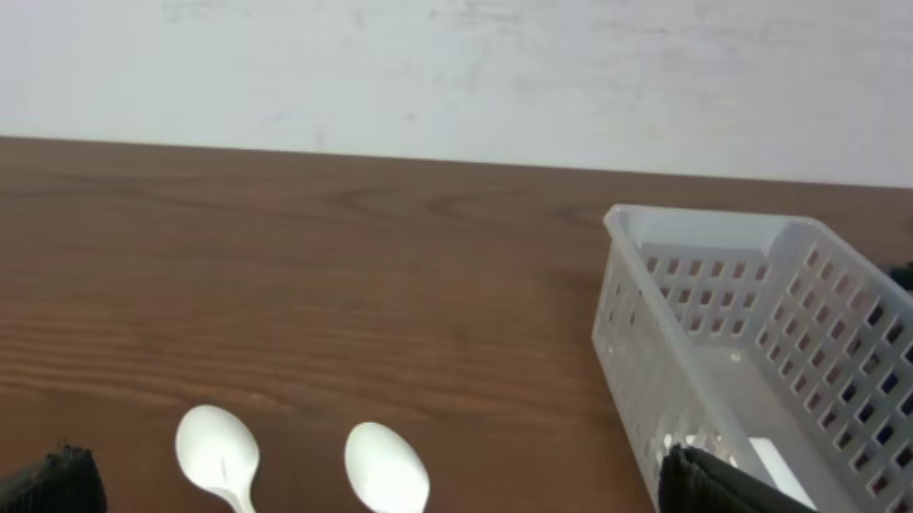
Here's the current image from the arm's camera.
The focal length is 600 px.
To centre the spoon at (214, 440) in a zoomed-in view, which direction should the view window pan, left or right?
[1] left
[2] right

1

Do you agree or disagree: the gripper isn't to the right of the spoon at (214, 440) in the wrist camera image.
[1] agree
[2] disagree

2

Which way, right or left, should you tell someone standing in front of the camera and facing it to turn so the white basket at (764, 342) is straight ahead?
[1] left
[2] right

1

